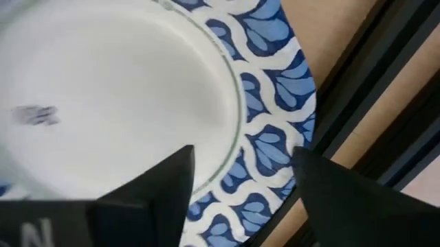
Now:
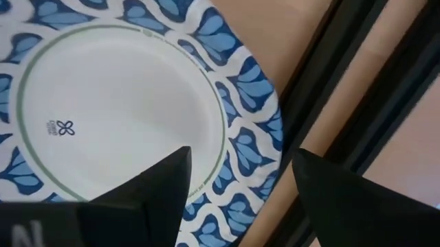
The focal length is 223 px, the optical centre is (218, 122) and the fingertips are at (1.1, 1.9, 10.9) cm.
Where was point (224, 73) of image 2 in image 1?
[262, 64]
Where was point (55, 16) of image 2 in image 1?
out of view
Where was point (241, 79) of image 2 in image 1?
[285, 75]
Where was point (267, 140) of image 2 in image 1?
[298, 140]
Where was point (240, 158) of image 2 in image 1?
[260, 157]
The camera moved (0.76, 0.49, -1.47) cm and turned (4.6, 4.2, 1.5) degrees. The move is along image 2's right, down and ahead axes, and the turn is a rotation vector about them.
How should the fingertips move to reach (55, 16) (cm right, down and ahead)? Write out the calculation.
Same point in image 1: out of view, so can't triangulate
Estimated depth ≈ 11.6 cm
Right of the camera = (x - centre x) * depth / focal length = (55 - 218) * 11.6 / 223 = -8.5 cm
Down from the camera = (y - centre y) * depth / focal length = (16 - 122) * 11.6 / 223 = -5.5 cm
Offset = (right, down, depth) - fingertips = (-8.5, -5.5, 11.6) - (1.1, 1.9, 10.9) = (-9.6, -7.4, 0.7) cm
Is that point where the fingertips would close? no
